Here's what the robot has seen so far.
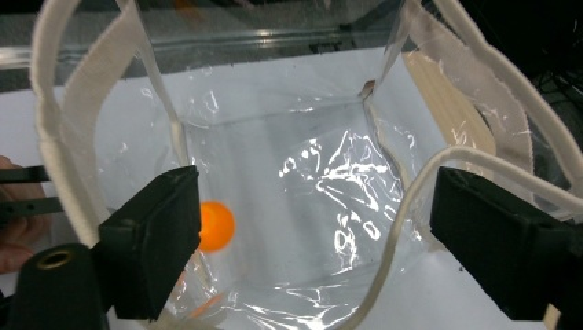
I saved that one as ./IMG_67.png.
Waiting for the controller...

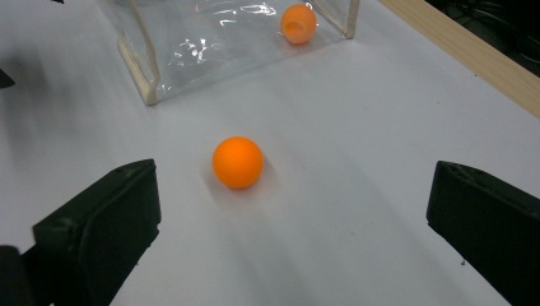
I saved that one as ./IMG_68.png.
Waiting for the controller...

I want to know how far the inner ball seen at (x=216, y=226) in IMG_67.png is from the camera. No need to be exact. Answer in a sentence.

The inner ball seen at (x=216, y=226) in IMG_67.png sits 273 millimeters from the camera.

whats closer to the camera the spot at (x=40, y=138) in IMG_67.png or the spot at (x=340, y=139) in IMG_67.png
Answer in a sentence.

Checking the spot at (x=40, y=138) in IMG_67.png against the spot at (x=340, y=139) in IMG_67.png, the one with less depth is the spot at (x=40, y=138) in IMG_67.png.

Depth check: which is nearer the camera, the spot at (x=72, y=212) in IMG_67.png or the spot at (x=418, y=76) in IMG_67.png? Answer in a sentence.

Between the spot at (x=72, y=212) in IMG_67.png and the spot at (x=418, y=76) in IMG_67.png, the one more in the foreground is the spot at (x=72, y=212) in IMG_67.png.

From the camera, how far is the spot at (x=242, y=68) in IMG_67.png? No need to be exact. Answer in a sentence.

The distance from the camera to the spot at (x=242, y=68) in IMG_67.png comes out to 383 millimeters.

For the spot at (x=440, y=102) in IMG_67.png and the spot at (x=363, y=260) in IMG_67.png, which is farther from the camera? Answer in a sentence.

Of the two, the spot at (x=440, y=102) in IMG_67.png and the spot at (x=363, y=260) in IMG_67.png, the farther is the spot at (x=440, y=102) in IMG_67.png.

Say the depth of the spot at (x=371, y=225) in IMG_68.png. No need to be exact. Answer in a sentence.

The spot at (x=371, y=225) in IMG_68.png appears at a camera distance of 215 millimeters.

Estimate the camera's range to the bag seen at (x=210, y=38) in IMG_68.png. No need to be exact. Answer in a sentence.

The range from the camera to the bag seen at (x=210, y=38) in IMG_68.png is 322 millimeters.

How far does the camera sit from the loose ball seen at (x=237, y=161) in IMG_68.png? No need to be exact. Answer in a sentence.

In camera coordinates, the loose ball seen at (x=237, y=161) in IMG_68.png has a depth of 201 millimeters.

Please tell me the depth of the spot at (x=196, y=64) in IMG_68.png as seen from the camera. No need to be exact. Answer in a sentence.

In camera coordinates, the spot at (x=196, y=64) in IMG_68.png has a depth of 300 millimeters.

